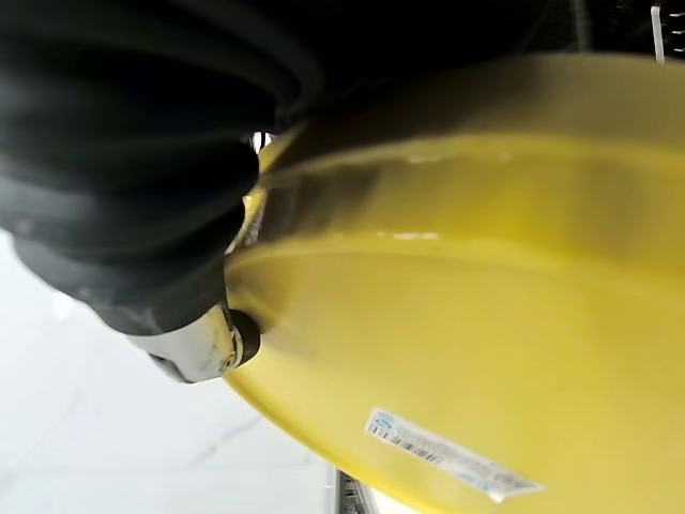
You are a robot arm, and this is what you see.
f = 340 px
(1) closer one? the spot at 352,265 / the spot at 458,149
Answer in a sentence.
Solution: In this photo, of the spot at 352,265 and the spot at 458,149, the one closer to the camera is the spot at 458,149.
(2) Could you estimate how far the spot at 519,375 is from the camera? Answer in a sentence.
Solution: Along the camera's viewing axis, the spot at 519,375 is 105 mm out.
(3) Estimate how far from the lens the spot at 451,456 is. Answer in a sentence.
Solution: The spot at 451,456 has a depth from the camera of 152 mm.
